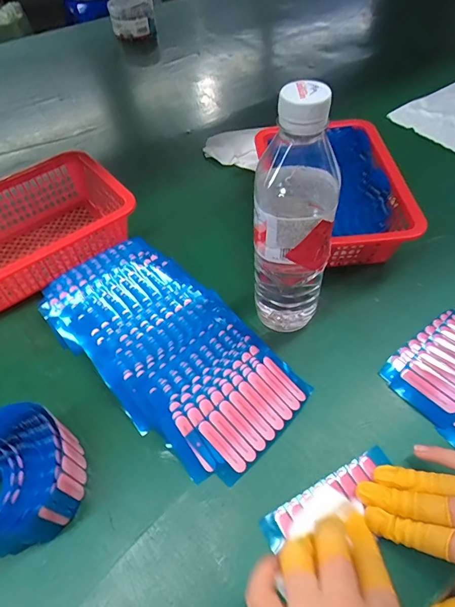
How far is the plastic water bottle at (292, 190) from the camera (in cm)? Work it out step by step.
Opposite edges: (297, 80), (297, 330)
True size: about 21.0 cm
Apparent size = 330 - 80 = 250 px
Focal length: about 390 px
Distance from the camera = focal length * true size / apparent size = 390 * 21.0 / 250 = 32.8 cm
